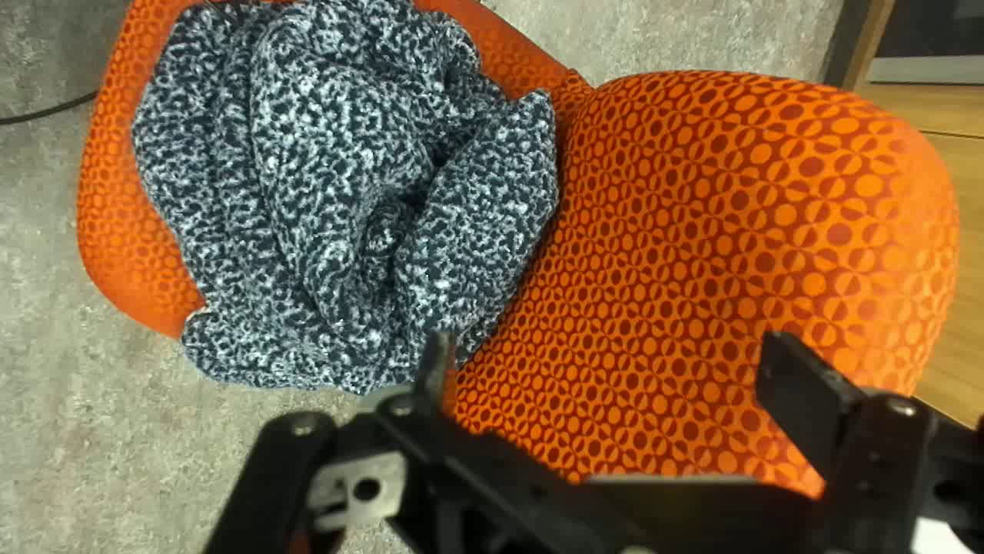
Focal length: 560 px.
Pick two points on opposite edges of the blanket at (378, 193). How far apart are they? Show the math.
True size ~ 37.1 cm
Opposite edges: (154, 206), (557, 184)
Size in pixels = sqrt((557 - 154)**2 + (206 - 184)**2) = 404 px
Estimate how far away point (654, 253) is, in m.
0.430
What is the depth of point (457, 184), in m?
0.488
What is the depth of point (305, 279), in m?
0.458
